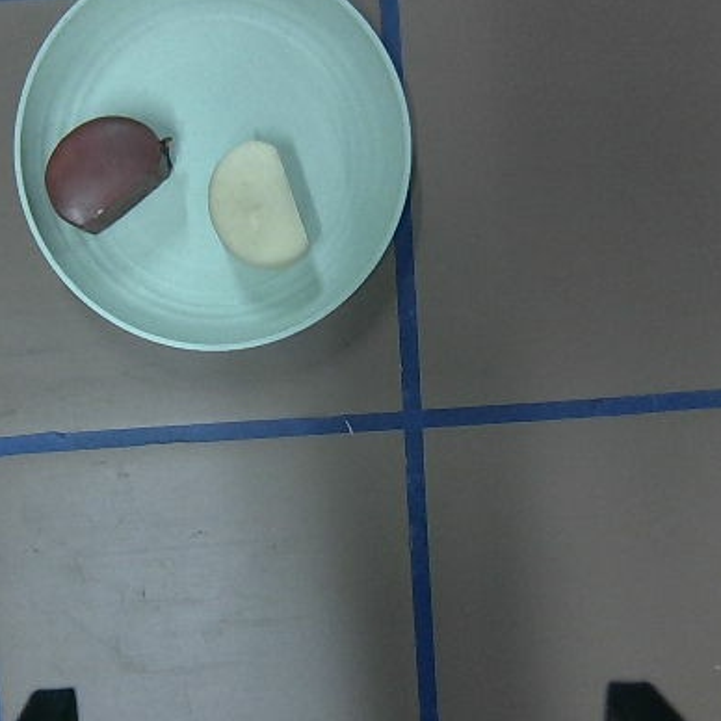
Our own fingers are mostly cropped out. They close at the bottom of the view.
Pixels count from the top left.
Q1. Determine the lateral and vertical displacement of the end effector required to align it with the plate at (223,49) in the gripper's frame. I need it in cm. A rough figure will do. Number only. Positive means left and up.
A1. (4, 21)

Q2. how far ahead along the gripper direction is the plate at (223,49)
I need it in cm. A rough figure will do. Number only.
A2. 31

